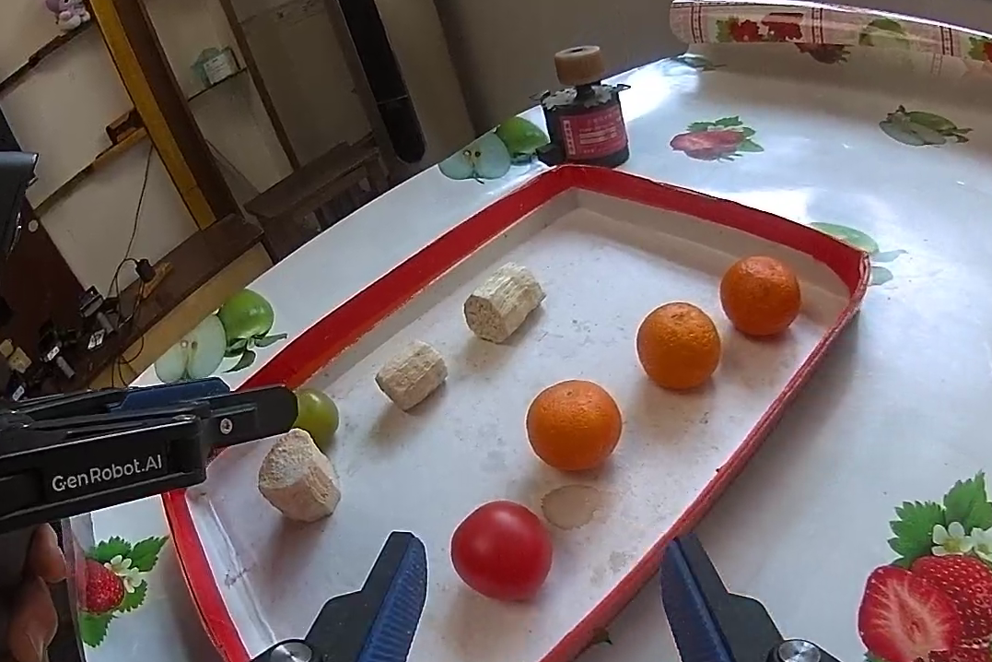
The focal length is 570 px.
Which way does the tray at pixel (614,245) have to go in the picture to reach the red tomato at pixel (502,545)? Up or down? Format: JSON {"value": "down"}
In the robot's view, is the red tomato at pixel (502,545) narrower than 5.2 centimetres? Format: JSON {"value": true}
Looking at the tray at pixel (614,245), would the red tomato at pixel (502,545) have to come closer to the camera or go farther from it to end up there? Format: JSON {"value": "farther"}
